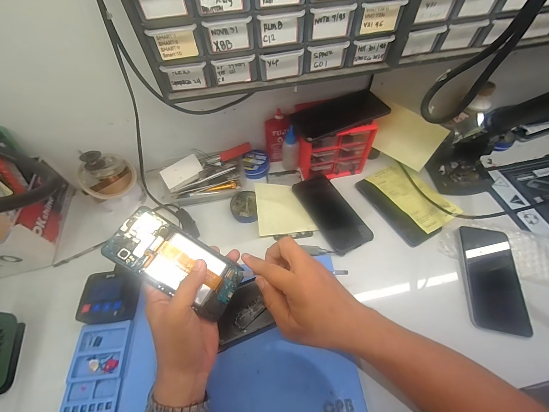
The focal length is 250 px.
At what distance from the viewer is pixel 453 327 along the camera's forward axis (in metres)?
0.38

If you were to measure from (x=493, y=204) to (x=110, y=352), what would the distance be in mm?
689

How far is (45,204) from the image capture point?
0.44m

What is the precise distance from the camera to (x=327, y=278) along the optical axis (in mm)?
288

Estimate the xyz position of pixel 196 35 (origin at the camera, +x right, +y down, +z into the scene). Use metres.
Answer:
(-0.080, -0.174, 0.256)

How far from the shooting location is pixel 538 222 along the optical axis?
442 millimetres

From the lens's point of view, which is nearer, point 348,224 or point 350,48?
point 350,48

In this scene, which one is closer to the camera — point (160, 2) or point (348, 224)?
point (160, 2)

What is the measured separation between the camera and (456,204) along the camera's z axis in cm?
47.7

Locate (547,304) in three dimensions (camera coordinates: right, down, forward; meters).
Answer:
(0.398, 0.144, 0.366)

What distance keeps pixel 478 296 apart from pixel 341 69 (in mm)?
384

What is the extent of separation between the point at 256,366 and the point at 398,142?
46.8 centimetres

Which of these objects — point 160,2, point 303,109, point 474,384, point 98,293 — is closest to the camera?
point 160,2

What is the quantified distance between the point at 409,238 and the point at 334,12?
1.161 ft

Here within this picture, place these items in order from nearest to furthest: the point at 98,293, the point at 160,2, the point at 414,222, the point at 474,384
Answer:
the point at 160,2 < the point at 474,384 < the point at 98,293 < the point at 414,222

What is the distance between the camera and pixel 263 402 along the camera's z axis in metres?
0.32

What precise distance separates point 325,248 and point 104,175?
1.329 ft

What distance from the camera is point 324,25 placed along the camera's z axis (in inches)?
10.72

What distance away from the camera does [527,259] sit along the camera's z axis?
40.0 centimetres

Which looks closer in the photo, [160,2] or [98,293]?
[160,2]

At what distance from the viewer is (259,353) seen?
1.126 feet

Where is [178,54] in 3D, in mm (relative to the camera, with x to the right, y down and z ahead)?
(-102, -161, 267)

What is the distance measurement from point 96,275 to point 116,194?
0.15 m
